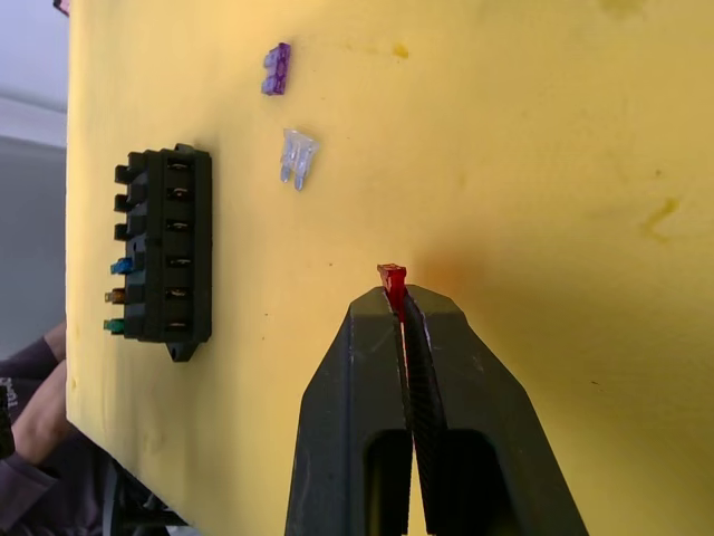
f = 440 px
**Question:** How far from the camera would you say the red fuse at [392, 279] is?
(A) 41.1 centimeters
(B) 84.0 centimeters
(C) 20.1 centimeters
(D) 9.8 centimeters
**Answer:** (D)

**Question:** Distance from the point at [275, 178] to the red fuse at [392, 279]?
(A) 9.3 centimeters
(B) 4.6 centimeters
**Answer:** (A)

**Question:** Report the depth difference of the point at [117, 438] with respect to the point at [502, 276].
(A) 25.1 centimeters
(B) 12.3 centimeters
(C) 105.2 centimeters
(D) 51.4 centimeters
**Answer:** (A)

